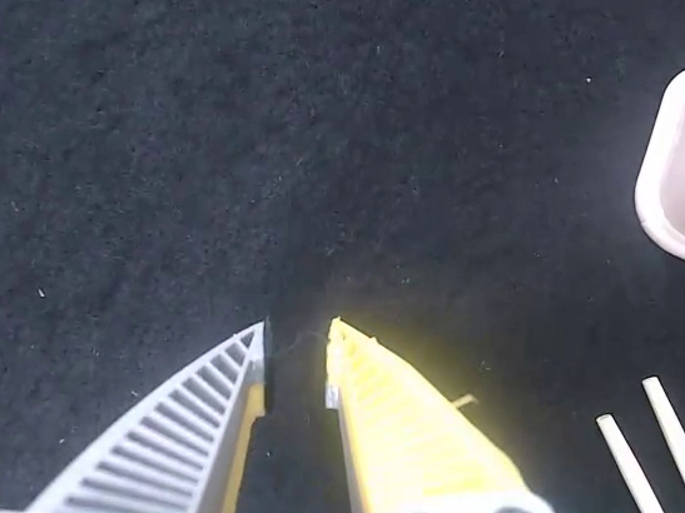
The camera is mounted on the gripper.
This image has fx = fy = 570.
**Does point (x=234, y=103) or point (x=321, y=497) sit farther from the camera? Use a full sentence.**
Depth comparison of point (x=234, y=103) and point (x=321, y=497): the farther is point (x=234, y=103).

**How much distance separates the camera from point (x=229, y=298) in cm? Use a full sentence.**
Measured from the camera, point (x=229, y=298) is 17 centimetres away.

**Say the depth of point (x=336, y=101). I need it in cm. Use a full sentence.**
By my estimate, point (x=336, y=101) is 19 centimetres from the camera.

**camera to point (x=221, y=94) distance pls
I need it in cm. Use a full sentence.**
Point (x=221, y=94) sits 18 centimetres from the camera.

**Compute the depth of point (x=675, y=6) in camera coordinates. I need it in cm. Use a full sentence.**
The picture puts point (x=675, y=6) at a depth of 21 centimetres.

